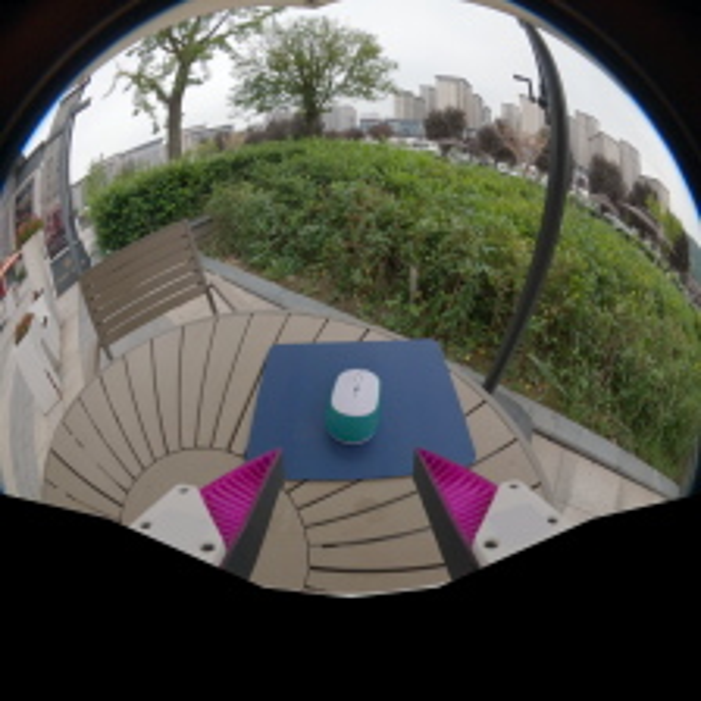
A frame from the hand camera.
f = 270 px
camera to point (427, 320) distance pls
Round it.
Looks like 147 centimetres.
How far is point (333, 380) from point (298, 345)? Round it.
Somewhere around 8 centimetres.
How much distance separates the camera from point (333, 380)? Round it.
Estimated at 35 centimetres.
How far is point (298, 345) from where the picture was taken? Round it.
Its depth is about 40 centimetres.
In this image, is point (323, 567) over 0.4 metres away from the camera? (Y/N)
N.
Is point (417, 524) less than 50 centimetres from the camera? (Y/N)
Y.
